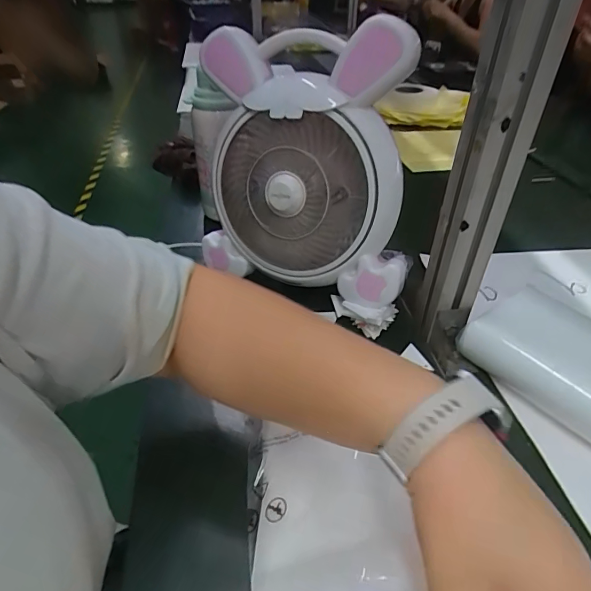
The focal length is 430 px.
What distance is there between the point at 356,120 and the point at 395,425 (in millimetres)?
294

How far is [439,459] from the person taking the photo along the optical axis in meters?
0.205

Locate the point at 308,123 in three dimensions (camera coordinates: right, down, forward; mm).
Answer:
(12, -167, 417)

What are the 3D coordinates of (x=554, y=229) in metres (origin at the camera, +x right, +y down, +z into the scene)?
(0.504, -0.128, 0.844)

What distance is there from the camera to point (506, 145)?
1.104 feet

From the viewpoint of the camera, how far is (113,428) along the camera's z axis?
416mm

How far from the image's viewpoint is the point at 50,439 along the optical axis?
24.2cm

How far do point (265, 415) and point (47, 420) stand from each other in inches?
5.16

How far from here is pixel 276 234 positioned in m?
0.477

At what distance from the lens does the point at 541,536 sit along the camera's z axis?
7.21 inches

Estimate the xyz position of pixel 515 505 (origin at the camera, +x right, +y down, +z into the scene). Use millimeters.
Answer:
(98, 93, 192)

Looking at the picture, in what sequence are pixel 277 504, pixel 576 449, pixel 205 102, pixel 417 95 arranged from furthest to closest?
1. pixel 417 95
2. pixel 205 102
3. pixel 576 449
4. pixel 277 504

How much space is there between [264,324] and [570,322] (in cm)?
33.0

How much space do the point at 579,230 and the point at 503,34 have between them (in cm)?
61.7

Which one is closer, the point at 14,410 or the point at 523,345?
the point at 14,410

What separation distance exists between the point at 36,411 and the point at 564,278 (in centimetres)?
61.5

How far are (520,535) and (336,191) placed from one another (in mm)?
354

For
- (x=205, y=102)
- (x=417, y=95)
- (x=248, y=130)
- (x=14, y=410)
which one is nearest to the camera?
(x=14, y=410)

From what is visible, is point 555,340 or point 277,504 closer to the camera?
point 277,504

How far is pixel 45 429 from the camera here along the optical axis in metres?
0.242

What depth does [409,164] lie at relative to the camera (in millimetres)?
899

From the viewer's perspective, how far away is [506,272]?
1.959 feet
